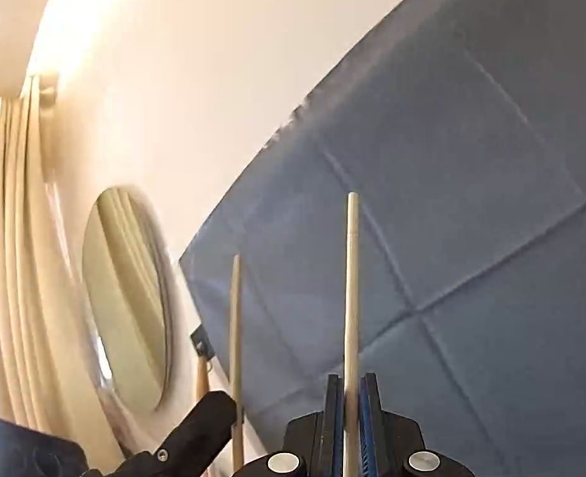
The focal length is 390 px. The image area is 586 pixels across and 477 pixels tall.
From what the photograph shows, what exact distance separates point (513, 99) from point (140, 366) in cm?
90.9

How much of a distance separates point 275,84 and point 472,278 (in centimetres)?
37.2

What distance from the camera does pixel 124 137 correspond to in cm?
88.9

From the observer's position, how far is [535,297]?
0.293 m

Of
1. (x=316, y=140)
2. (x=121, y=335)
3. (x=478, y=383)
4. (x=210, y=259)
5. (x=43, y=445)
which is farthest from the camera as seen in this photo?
(x=121, y=335)

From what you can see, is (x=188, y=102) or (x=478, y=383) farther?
(x=188, y=102)

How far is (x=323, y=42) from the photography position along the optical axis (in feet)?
1.508

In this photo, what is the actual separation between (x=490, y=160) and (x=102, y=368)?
1.227 m

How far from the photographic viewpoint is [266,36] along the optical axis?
0.535 meters

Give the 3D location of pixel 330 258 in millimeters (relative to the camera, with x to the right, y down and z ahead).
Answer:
(44, 23, 459)

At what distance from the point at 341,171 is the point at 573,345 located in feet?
1.016

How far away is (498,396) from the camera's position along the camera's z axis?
314 mm

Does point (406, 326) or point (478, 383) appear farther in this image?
point (406, 326)

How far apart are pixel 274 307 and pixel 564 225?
1.248ft

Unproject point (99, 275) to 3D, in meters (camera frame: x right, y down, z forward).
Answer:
(-0.553, 0.086, 1.002)

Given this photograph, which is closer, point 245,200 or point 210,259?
point 245,200

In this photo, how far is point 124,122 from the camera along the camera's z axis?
895 mm

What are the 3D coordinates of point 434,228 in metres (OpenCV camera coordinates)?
(0.139, -0.012, 0.364)

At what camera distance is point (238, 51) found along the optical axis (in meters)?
0.578

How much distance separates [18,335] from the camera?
878mm

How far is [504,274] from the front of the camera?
1.031 feet

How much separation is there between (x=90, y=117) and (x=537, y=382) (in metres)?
1.326

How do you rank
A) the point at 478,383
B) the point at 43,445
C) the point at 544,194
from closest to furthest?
the point at 43,445
the point at 544,194
the point at 478,383
